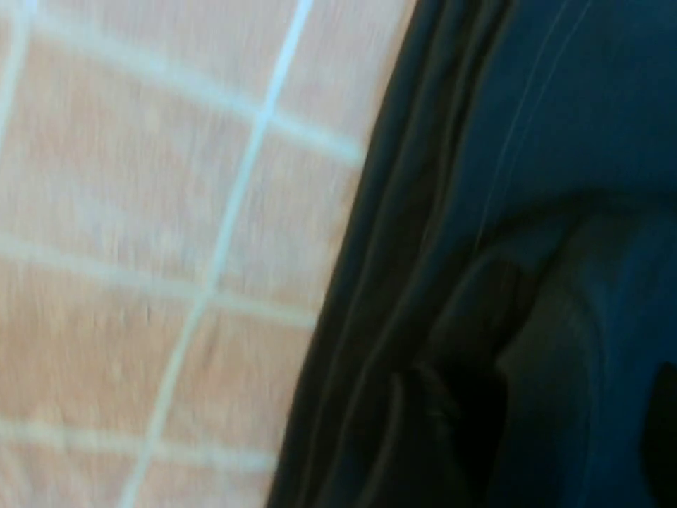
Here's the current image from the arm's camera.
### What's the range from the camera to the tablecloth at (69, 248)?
0.127 metres or so.

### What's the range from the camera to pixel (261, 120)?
0.134 metres or so.

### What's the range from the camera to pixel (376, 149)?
0.146 metres or so.

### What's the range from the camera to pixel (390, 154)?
0.148 metres or so.

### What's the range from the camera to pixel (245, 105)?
0.131 metres or so.

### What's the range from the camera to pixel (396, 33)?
0.138 metres or so.

